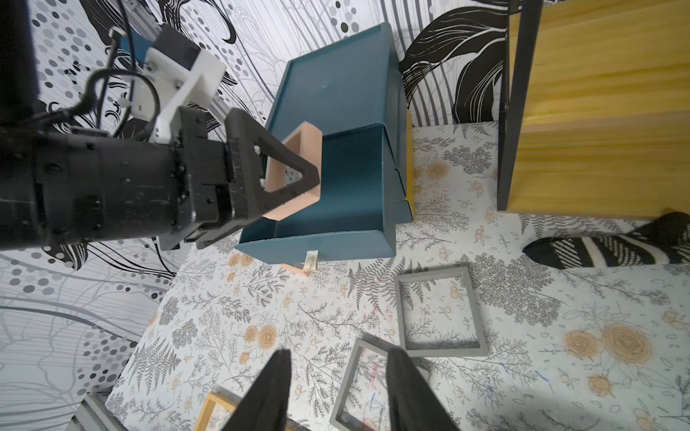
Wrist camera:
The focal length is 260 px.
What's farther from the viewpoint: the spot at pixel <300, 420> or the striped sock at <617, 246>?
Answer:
The spot at pixel <300, 420>.
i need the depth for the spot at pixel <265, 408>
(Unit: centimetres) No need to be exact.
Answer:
7 cm.
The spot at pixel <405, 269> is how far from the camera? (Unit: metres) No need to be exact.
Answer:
0.43 m.
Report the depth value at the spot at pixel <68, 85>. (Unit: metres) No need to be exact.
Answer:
0.50 m.
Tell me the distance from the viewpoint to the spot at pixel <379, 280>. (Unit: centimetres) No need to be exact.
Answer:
44 cm.
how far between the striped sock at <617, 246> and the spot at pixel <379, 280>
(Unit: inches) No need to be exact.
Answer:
12 in.
